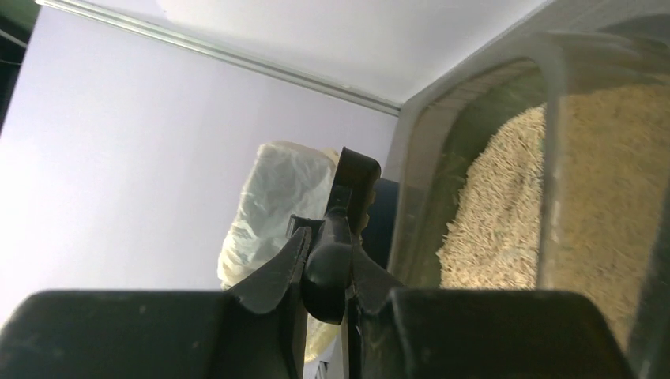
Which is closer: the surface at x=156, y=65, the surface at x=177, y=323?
surface at x=177, y=323
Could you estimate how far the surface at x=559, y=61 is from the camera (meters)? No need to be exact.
0.15
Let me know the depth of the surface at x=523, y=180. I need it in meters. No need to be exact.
0.31
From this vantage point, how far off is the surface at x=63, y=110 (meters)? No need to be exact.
0.84
